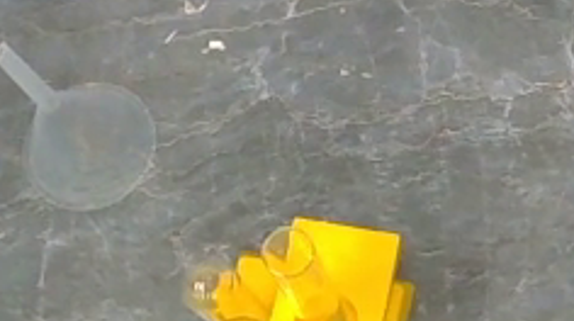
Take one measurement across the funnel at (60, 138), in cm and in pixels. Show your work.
Real size: about 5.4 cm
Edges: (41, 191), (80, 86)
Size in the image = sqrt((80 - 41)^2 + (191 - 86)^2) = 112 px
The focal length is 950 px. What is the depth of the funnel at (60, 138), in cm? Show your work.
Depth = focal length * real size / size in the image = 950 * 5.4 / 112 = 45.8 cm
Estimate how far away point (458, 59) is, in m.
0.45
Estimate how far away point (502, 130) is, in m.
0.44
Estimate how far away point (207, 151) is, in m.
0.44
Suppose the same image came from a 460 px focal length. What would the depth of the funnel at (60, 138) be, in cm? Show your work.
Depth = focal length * real size / size in the image = 460 * 5.4 / 112 = 22.2 cm
